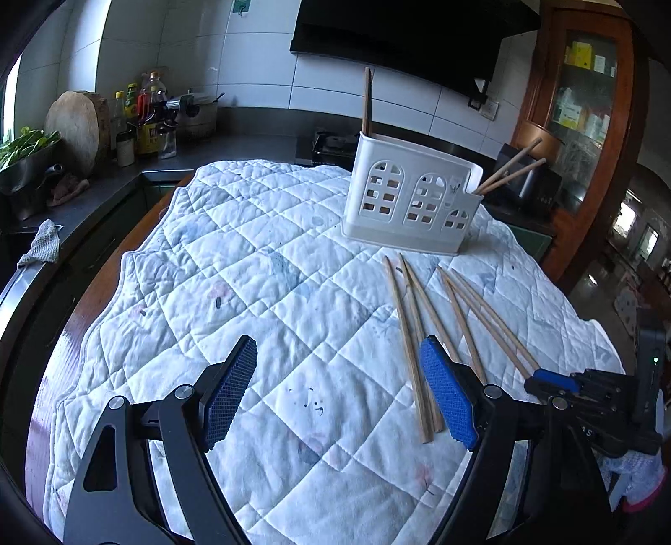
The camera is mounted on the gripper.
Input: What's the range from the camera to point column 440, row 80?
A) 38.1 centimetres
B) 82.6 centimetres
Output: B
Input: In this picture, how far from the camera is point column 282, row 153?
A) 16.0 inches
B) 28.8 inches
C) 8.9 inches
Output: B
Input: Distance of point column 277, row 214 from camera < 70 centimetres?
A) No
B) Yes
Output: B
